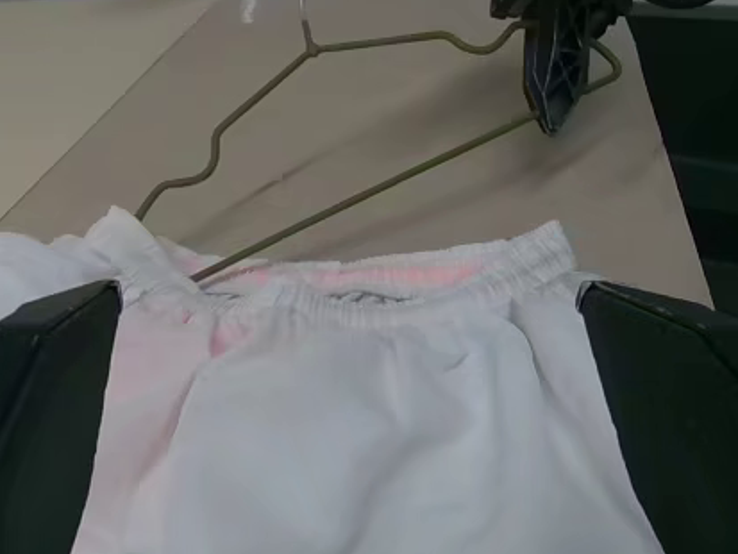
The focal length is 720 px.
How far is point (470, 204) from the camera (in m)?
0.406
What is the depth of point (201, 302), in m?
0.359
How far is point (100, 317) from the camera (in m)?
0.097
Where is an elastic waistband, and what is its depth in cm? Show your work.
Position in the image: (395, 288)
Edge pixels: (112, 263), (557, 277)
Size in pixels = √((557 − 112)² + (277 − 263)²) = 445 px
True size ≈ 23.0 cm
Distance = focal length × true size ÷ size in pixels = 720 × 23.0 ÷ 445 = 37.2 cm
